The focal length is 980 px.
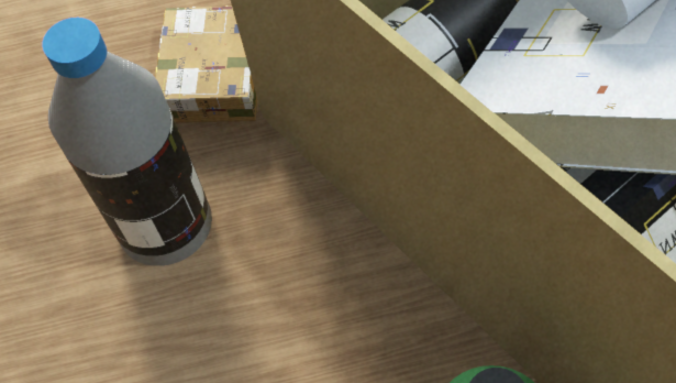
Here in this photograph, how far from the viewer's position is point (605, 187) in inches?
20.36

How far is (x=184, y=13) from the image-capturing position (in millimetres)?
736

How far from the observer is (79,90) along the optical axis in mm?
524

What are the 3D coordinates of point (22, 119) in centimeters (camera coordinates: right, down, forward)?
(-23.5, -5.4, 73.6)

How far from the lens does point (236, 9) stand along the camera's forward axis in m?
0.61

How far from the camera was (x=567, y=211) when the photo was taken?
0.42 metres

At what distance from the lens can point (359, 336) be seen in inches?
24.50

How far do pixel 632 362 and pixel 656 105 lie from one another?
12.6 cm

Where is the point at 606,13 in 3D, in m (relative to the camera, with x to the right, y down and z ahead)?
(0.148, -0.098, 0.535)

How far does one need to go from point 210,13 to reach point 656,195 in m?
0.38

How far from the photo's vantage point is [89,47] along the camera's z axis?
507mm

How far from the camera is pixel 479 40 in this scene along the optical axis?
25.86 inches

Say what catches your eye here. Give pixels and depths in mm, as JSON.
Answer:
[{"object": "box", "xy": [204, 66], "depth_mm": 708}]

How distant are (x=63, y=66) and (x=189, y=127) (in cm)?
21.5
